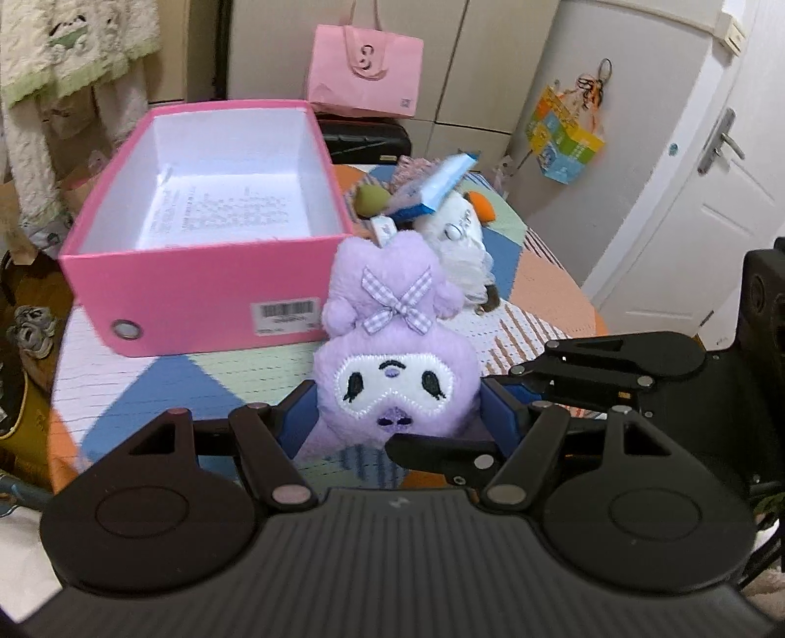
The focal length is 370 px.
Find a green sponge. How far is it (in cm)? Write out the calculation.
Pixel: (372, 198)
Edges: (361, 217), (377, 185)
Span in pixels = sqrt((377 - 361)^2 + (217 - 185)^2) = 36 px
Physical span ≈ 4.3 cm
Depth = focal length * physical span / span in pixels = 370 * 4.3 / 36 = 44.2 cm
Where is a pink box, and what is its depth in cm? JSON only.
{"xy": [227, 249], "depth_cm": 19.7}
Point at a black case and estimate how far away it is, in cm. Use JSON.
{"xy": [355, 140], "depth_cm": 92.7}
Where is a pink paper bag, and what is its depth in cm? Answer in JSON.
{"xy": [363, 71], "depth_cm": 86.8}
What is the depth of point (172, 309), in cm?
21.7
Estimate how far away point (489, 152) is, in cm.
133.6
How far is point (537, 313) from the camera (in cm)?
38.0
